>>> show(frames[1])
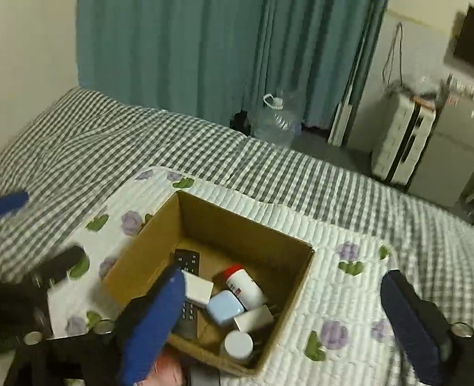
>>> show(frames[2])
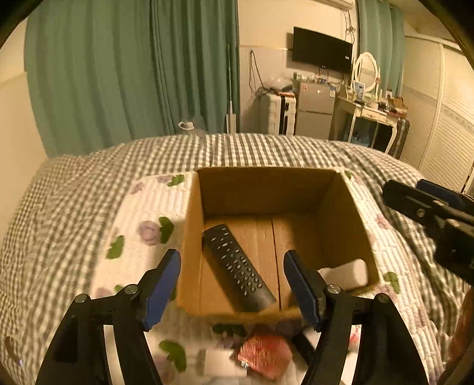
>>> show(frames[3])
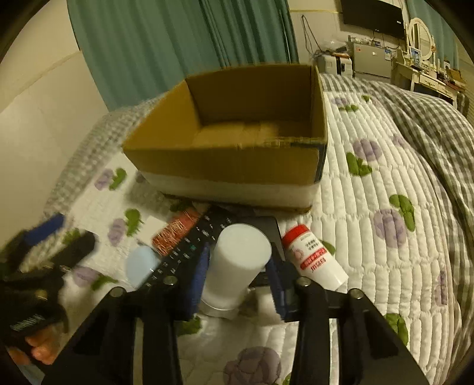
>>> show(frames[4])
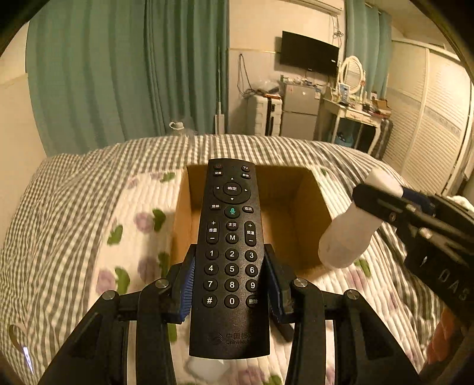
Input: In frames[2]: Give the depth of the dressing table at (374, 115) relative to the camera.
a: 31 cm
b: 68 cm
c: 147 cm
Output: c: 147 cm
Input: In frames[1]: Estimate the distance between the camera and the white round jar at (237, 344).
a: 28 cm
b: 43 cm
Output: a: 28 cm
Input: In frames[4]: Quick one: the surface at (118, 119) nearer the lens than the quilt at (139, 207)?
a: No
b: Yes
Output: a: No
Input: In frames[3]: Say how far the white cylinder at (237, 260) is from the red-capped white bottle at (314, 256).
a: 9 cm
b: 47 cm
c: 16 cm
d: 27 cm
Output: a: 9 cm
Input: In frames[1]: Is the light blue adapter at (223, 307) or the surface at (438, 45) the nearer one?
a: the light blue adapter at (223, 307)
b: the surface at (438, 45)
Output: a: the light blue adapter at (223, 307)
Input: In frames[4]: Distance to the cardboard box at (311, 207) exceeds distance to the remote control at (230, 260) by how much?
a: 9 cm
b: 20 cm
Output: b: 20 cm
